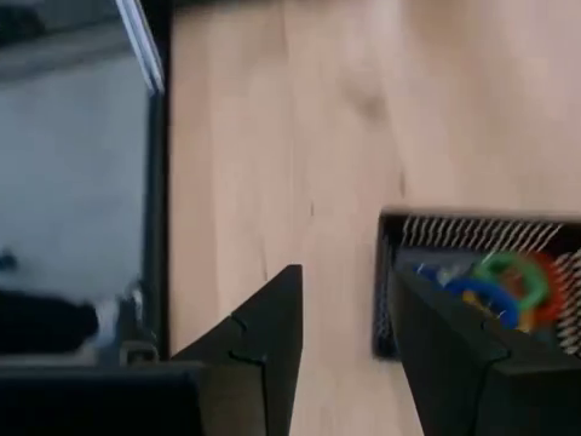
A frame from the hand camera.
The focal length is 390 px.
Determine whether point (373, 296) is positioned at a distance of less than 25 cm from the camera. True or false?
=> false
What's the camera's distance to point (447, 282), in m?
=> 0.325 m
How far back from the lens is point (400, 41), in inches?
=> 16.8 in
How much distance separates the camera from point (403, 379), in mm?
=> 312 mm
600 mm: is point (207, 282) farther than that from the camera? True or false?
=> false
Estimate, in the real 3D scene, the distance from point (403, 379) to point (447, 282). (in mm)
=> 87 mm
